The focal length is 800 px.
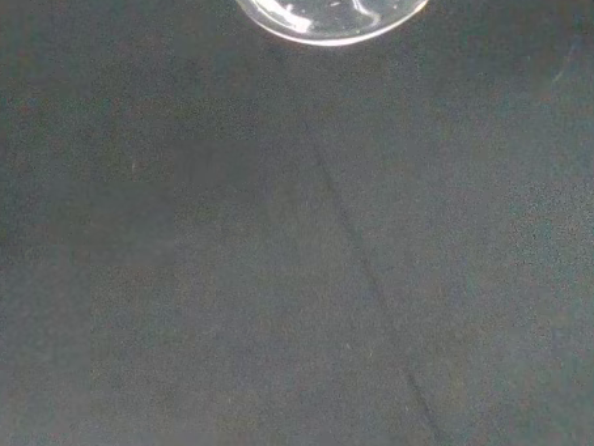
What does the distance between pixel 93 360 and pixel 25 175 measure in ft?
0.388

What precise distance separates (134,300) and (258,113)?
0.386ft

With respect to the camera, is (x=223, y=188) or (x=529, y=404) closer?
(x=529, y=404)

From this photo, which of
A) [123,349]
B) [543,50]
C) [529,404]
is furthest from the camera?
[543,50]

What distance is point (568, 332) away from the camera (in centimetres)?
33.0

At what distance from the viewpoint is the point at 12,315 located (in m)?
0.378

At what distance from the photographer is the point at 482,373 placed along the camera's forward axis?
1.074 feet

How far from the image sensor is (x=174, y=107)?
42.6 cm

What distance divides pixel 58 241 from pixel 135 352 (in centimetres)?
7.8

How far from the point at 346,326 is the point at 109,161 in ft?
0.518

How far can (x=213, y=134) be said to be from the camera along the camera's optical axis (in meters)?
0.413

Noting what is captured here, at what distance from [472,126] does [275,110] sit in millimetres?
99

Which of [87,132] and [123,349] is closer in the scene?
[123,349]

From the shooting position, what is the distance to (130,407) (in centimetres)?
34.4

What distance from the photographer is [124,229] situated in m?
0.392

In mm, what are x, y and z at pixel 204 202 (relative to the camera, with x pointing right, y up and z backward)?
(-46, 10, -393)

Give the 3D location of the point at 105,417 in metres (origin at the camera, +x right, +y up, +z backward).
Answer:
(-0.083, -0.085, -0.344)

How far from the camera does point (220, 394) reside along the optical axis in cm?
34.1

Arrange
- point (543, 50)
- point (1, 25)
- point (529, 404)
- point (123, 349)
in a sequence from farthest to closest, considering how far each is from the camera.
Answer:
point (1, 25)
point (543, 50)
point (123, 349)
point (529, 404)

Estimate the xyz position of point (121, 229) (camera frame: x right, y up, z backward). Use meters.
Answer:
(-0.087, -0.003, -0.392)

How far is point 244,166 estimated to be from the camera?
399 millimetres

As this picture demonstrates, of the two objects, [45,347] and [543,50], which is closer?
[45,347]

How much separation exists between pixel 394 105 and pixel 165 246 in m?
0.133
